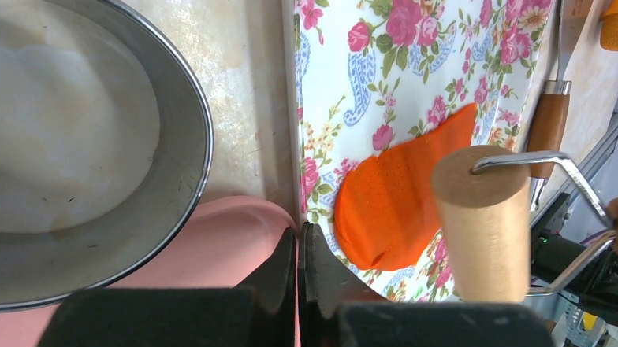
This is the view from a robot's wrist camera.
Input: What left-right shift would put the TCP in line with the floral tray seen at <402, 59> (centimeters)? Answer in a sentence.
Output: With respect to the gripper tips, the lateral displacement of the floral tray seen at <402, 59> is 5.0 cm to the right.
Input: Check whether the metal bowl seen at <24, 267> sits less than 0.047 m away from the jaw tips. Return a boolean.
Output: false
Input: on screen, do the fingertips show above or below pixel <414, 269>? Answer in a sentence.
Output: In the photo, the fingertips are above pixel <414, 269>.
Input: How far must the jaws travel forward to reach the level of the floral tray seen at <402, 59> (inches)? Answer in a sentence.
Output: Measured along the approach axis, the fingertips are short of the floral tray seen at <402, 59> by 3.1 in.
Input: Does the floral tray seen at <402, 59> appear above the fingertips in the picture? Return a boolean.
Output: True.
